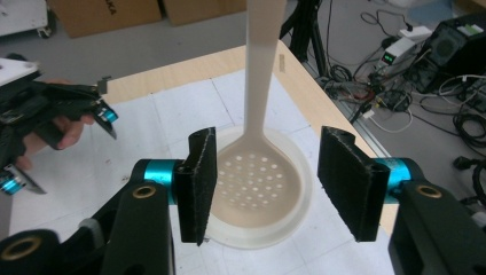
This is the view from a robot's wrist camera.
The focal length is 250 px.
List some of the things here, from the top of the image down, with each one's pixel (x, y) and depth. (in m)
1. black tripod: [304, 23], 1.195 m
2. white power strip: [418, 33], 1.650 m
3. black electronic device: [457, 46], 1.152 m
4. black electronic device: [28, 105], 0.290 m

